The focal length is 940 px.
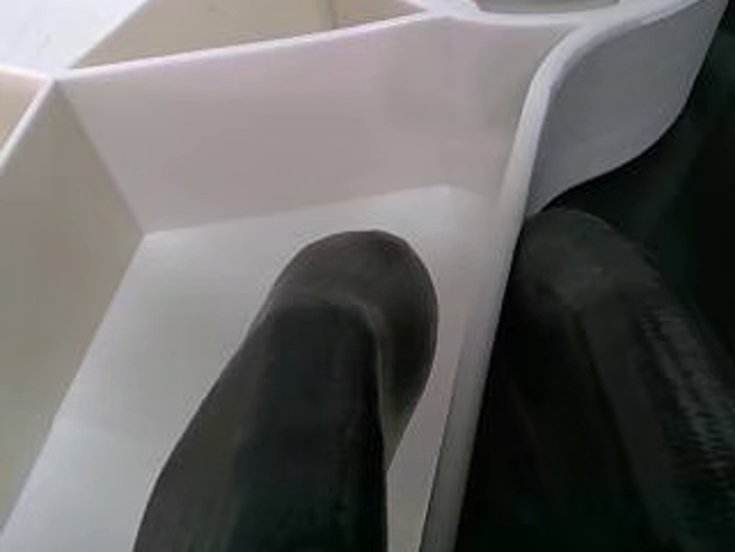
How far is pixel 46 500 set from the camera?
13.0 centimetres

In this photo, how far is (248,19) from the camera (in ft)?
0.462

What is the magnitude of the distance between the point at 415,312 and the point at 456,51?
1.72 inches

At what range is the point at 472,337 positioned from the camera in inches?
3.24

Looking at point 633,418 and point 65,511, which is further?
point 65,511

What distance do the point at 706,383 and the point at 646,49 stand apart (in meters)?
0.061

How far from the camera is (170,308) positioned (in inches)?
5.58

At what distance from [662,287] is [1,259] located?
0.084 meters

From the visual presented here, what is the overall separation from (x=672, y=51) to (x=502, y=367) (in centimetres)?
5.0

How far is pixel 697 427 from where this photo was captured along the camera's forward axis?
2.47 inches

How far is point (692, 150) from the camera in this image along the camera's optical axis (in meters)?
0.135

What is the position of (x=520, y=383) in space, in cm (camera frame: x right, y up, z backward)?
(1.4, -1.0, -8.8)

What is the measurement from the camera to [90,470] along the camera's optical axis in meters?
0.131

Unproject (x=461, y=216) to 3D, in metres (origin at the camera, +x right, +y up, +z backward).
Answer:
(0.013, 0.009, -0.131)

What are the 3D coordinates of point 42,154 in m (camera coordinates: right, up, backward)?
(-0.044, 0.016, -0.125)

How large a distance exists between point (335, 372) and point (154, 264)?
85 millimetres

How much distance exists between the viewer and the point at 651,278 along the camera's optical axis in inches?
3.09

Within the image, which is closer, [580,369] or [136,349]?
[580,369]

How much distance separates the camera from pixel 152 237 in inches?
5.84

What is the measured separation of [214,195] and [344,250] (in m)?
0.055

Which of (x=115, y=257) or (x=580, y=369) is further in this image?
(x=115, y=257)
